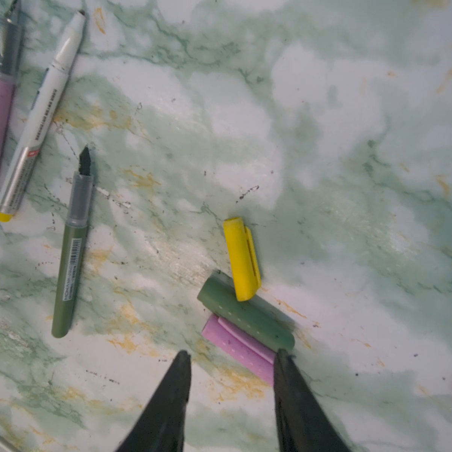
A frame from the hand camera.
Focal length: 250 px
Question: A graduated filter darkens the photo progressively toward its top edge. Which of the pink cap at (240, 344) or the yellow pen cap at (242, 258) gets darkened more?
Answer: the yellow pen cap

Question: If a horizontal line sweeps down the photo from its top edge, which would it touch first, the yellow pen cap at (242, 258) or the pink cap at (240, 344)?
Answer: the yellow pen cap

